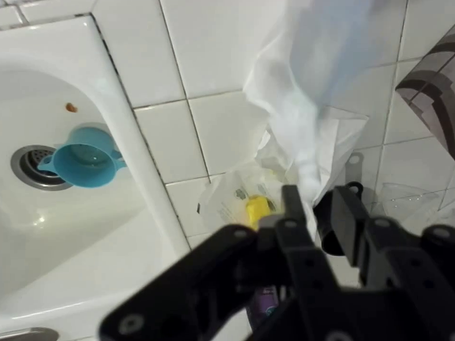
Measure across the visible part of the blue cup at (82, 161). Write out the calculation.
True span ≈ 9.2 cm
Edge pixels: (65, 143), (104, 184)
Span in the image = sqrt((104 - 65)^2 + (184 - 143)^2) = 57 px
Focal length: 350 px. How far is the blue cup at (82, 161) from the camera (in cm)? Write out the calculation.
Depth = focal length * true span / span in the image = 350 * 9.2 / 57 = 56.5 cm
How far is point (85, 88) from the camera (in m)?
0.336
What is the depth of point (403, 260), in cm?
9.9
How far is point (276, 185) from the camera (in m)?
0.441
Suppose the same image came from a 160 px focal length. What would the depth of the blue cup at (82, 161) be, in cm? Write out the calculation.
Depth = focal length * true span / span in the image = 160 * 9.2 / 57 = 25.8 cm
